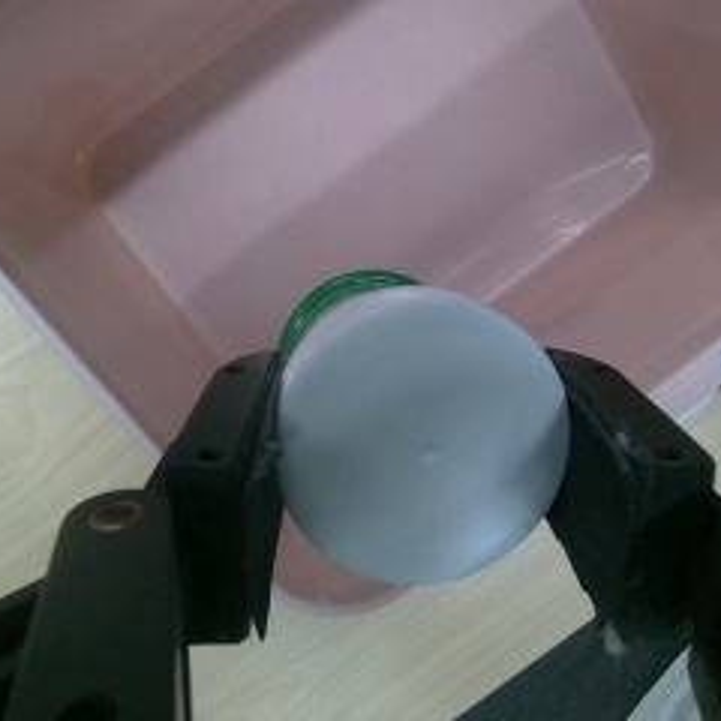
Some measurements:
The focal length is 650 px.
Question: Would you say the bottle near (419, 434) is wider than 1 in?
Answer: yes

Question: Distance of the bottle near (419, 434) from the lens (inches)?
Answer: 3.5 in

